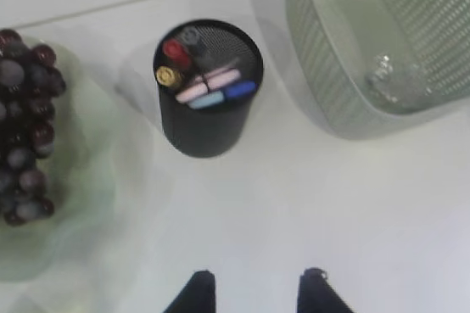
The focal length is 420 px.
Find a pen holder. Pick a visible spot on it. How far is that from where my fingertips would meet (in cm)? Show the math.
Where the fingertips would meet: at (257, 299), depth ~ 12.0 cm
Pen holder: at (204, 131), depth ~ 33.6 cm
Forward = object depth - fingertip depth = 33.6 - 12.0 = 21.6 cm
Right of the fingertips ~ -3.9 cm
Down from the fingertips ~ -7.8 cm
Straight-line distance = sqrt(forward**2 + right**2 + down**2) = sqrt(21.6**2 + (-3.9)**2 + (-7.8)**2) = 23.3 cm
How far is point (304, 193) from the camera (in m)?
0.41
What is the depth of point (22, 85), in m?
0.31
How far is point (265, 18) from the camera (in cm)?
45.8
